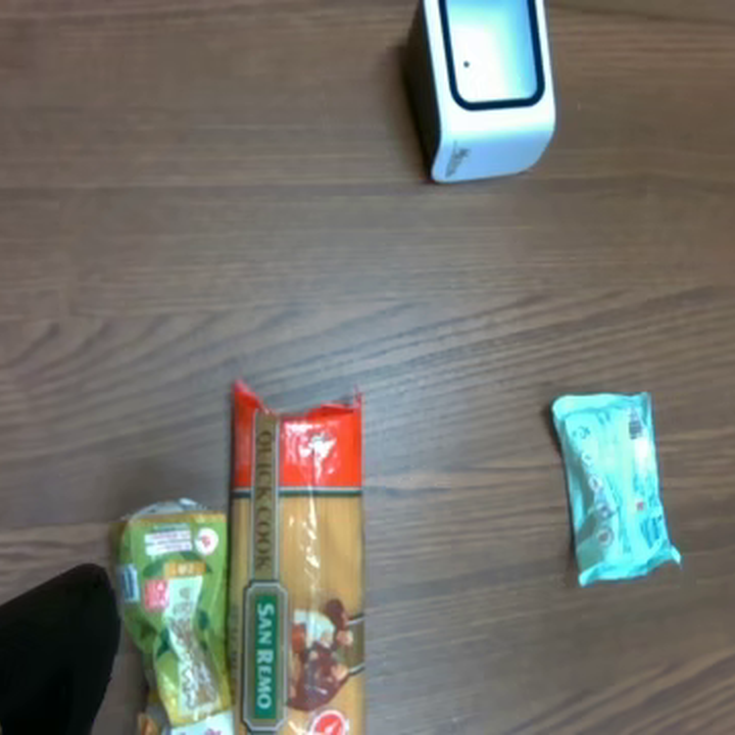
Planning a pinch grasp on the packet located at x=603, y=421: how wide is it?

Best guess: 6.7 cm.

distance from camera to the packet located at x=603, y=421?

The depth is 48.7 cm.

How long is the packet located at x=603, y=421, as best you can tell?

That's around 13.2 cm.

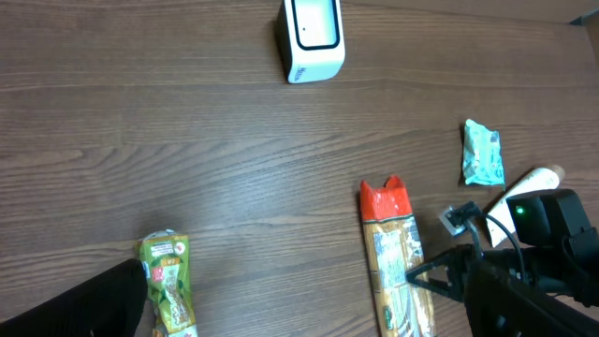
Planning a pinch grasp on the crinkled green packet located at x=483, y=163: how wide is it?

Best guess: 7.2 cm.

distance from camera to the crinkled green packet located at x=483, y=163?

The depth is 56.2 cm.

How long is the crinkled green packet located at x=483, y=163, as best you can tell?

That's around 11.6 cm.

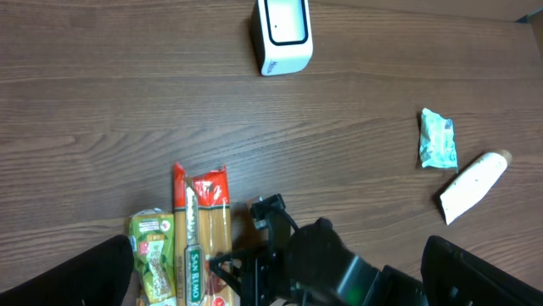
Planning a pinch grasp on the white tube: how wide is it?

Best guess: 6.2 cm.

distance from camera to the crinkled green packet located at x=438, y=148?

The depth is 56.2 cm.

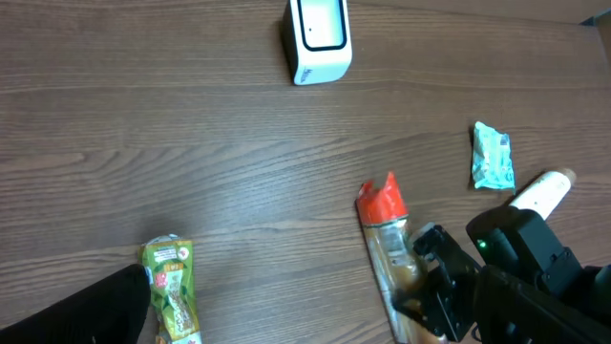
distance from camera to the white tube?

The depth is 56.9 cm.

